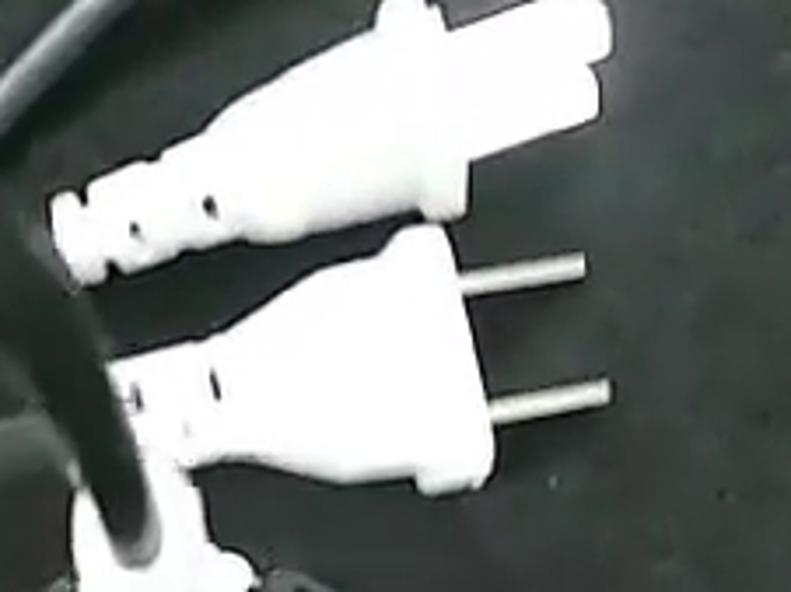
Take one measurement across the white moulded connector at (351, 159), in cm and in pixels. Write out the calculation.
True span ≈ 1.6 cm
Edge pixels: (295, 64), (386, 218)
Span in pixels = √((386 - 295)² + (218 - 64)²) = 179 px
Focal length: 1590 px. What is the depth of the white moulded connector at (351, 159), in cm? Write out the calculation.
Depth = focal length × true span / span in pixels = 1590 × 1.6 / 179 = 14.2 cm
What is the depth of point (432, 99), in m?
0.136
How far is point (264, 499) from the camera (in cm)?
15.0
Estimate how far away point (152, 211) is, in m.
0.140
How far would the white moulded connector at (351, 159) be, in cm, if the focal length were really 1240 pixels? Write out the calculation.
Depth = focal length × true span / span in pixels = 1240 × 1.6 / 179 = 11.1 cm
